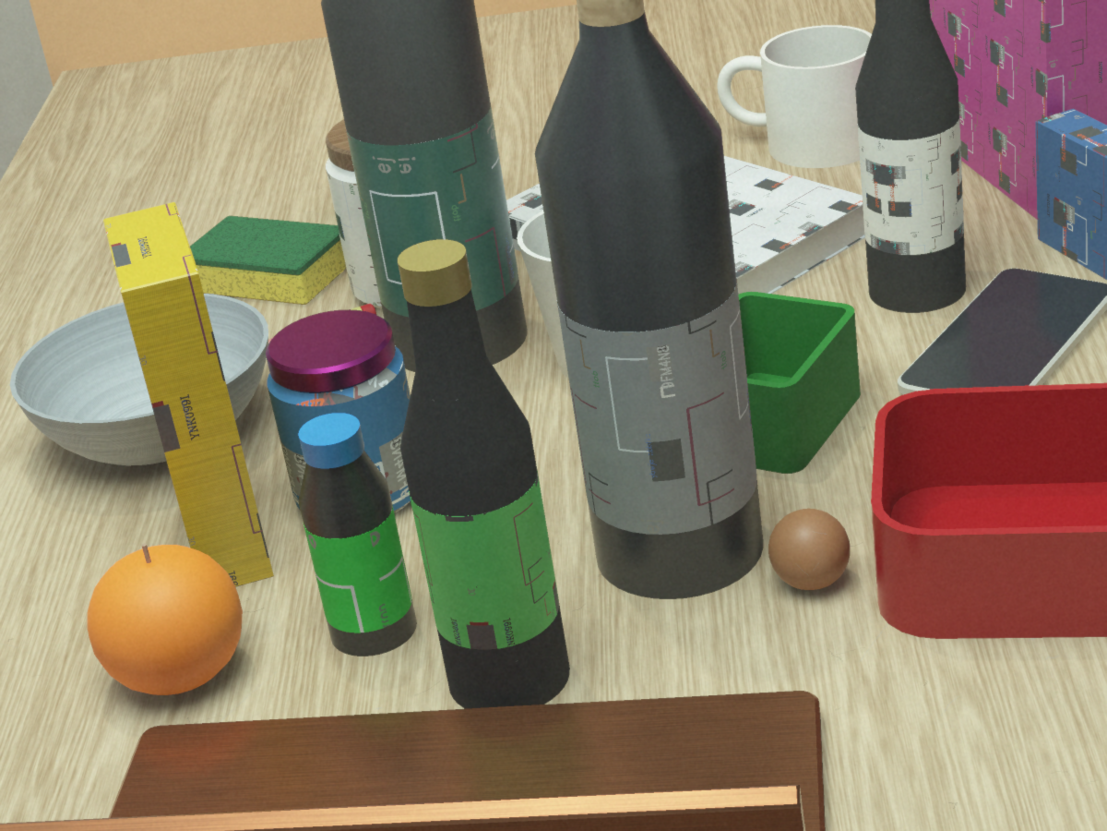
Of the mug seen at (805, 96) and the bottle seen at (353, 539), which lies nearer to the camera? Looks like the bottle.
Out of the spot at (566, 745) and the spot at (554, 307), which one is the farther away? The spot at (554, 307), I'd say.
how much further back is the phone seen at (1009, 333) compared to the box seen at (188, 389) It's 0.166 metres farther away.
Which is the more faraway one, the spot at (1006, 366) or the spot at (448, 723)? The spot at (1006, 366) is further.
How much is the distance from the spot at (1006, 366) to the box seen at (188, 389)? I get 0.465 metres.
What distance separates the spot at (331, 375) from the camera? 1.101 metres from the camera.
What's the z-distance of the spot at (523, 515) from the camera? I'd estimate 0.944 metres.
